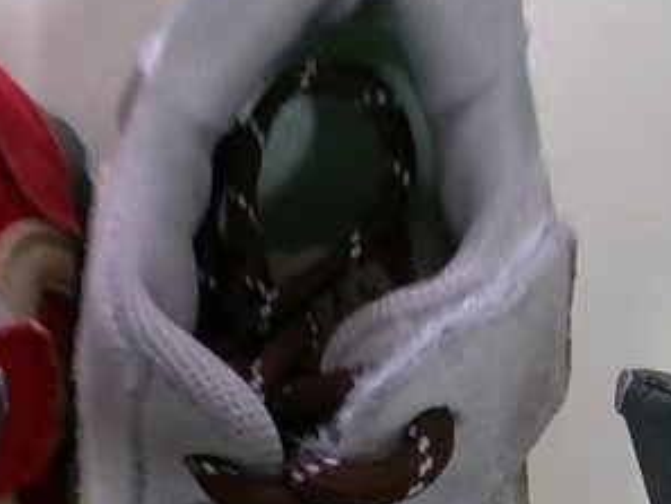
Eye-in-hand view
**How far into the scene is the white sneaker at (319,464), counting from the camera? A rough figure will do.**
about 9 cm

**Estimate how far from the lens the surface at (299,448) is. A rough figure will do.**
about 9 cm

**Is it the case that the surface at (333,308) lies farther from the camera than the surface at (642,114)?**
no

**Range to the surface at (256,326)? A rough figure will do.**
about 11 cm

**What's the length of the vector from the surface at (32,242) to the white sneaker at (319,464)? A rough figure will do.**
about 5 cm

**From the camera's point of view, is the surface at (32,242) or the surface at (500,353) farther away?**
the surface at (32,242)

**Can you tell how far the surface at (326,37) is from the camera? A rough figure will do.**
about 11 cm

